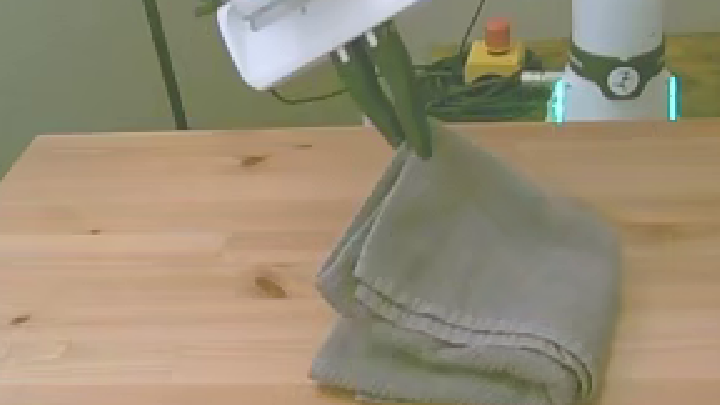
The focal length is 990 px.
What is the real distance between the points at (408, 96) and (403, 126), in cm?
2.4
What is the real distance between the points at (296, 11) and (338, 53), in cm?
4.3
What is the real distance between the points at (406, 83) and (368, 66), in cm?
3.1
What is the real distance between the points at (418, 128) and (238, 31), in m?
0.155
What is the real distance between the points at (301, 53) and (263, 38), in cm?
3.3
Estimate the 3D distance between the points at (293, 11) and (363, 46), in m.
0.058
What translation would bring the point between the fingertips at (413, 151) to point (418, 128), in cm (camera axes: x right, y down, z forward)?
0.4, -1.7, -0.3
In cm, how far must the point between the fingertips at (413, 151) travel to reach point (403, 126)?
2.5
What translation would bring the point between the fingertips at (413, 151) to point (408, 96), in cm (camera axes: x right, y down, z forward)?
-0.3, -4.0, -0.8
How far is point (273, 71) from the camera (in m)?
0.747
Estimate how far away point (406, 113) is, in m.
0.725
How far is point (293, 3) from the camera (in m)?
0.721
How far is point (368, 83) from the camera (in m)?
0.725
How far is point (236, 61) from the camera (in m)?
0.753
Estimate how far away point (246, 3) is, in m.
0.737
